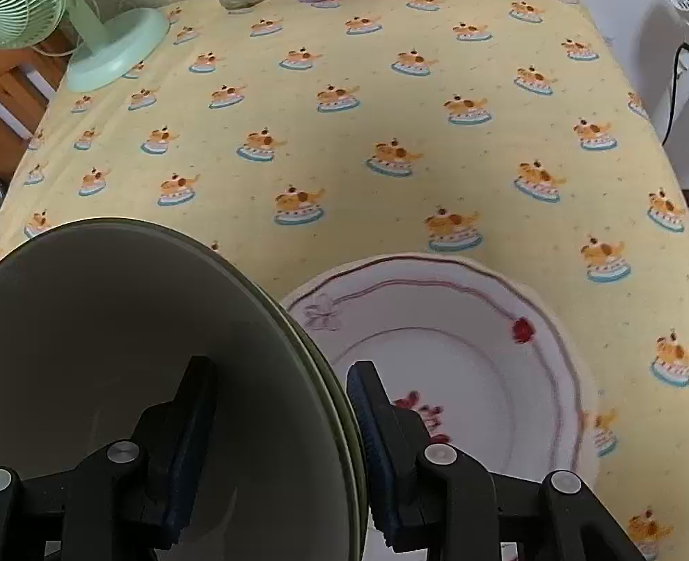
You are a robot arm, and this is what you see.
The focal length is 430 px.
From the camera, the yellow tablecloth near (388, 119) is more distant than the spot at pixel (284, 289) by 4.8 cm.
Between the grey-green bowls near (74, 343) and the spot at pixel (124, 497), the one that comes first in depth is the spot at pixel (124, 497).
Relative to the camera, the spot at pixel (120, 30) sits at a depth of 48.2 cm.
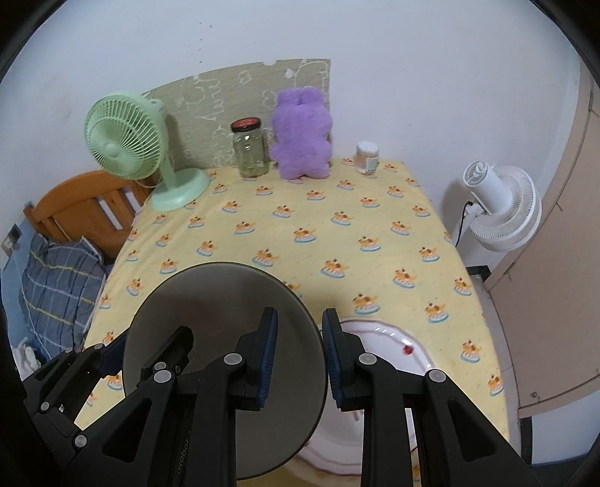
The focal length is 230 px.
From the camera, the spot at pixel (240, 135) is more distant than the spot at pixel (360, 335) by 21.4 cm.
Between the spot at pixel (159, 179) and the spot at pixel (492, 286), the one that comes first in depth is the spot at pixel (159, 179).
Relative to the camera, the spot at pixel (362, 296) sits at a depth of 33.7 cm.
